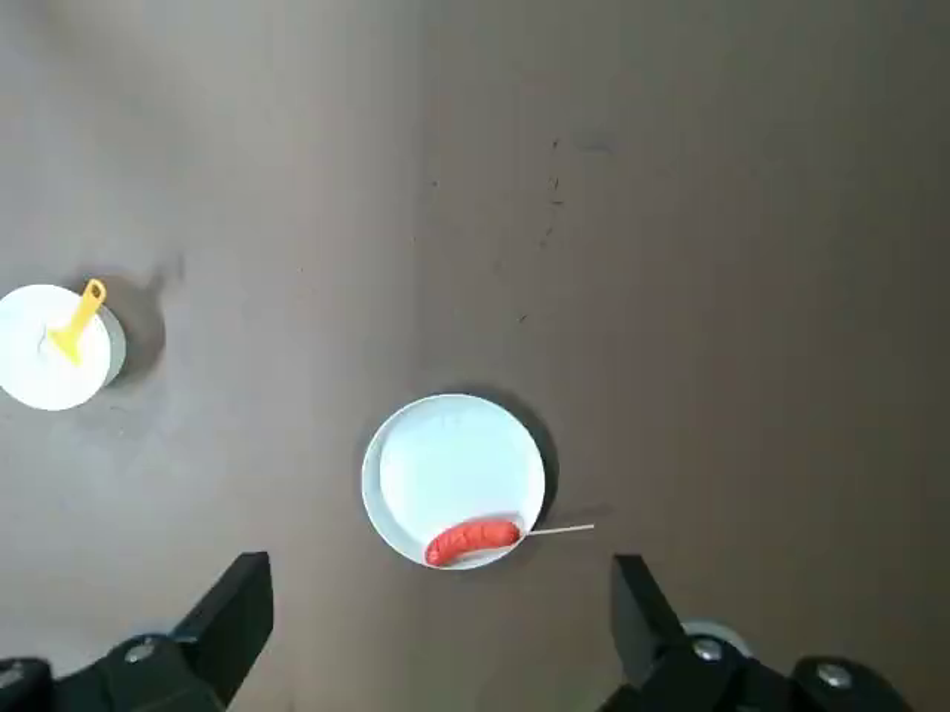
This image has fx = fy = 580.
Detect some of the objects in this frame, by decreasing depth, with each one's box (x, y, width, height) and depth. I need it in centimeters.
white plate: [362, 395, 183, 175], 58.6 cm
red sausage on stick: [425, 519, 96, 48], 57.3 cm
white bowl: [0, 285, 126, 126], 56.0 cm
yellow brush: [49, 279, 58, 87], 51.7 cm

